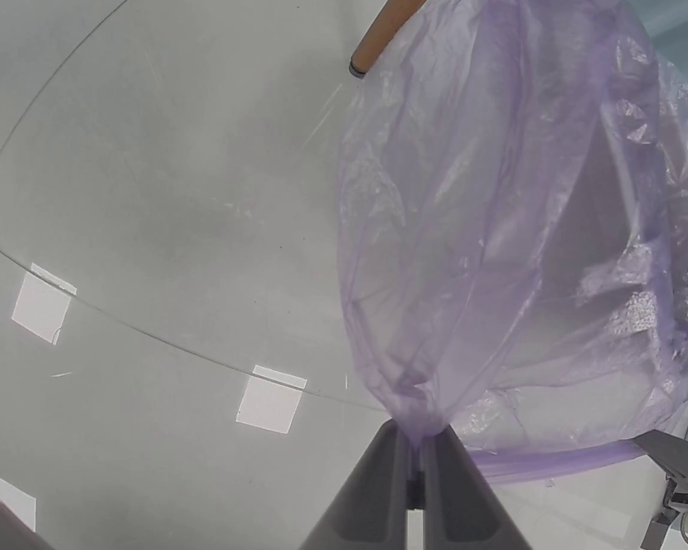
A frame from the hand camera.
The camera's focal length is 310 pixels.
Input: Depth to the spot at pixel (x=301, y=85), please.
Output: about 28.0 cm
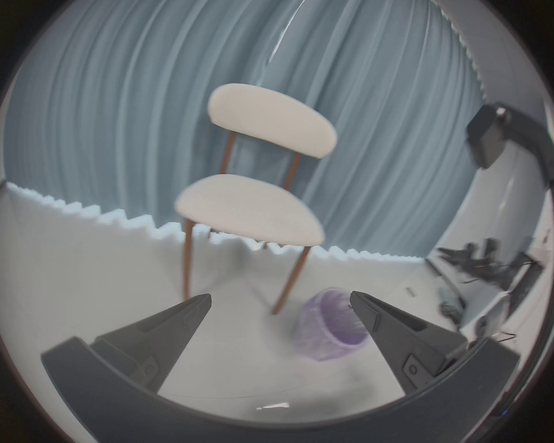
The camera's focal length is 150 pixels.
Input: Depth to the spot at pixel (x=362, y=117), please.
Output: about 61.8 cm
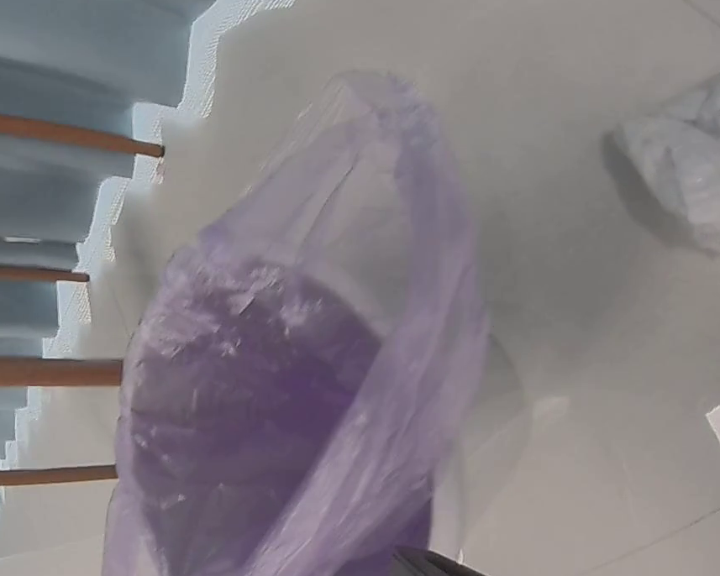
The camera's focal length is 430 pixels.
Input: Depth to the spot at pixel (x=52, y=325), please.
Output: about 78.9 cm
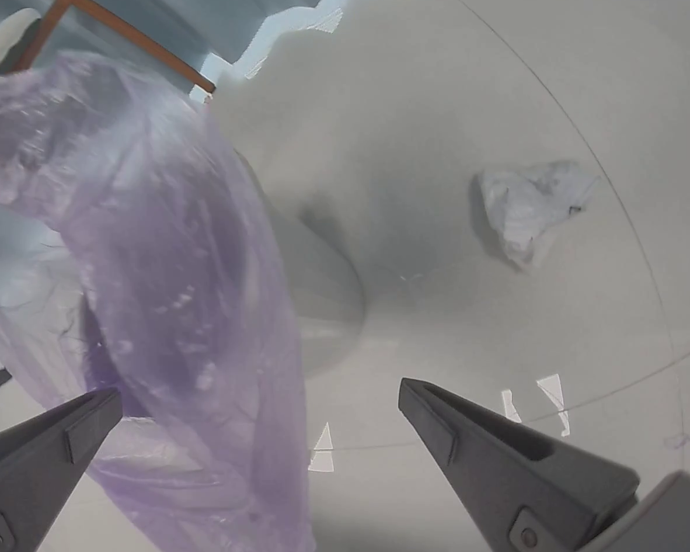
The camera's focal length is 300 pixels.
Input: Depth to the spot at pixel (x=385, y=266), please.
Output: about 36.7 cm
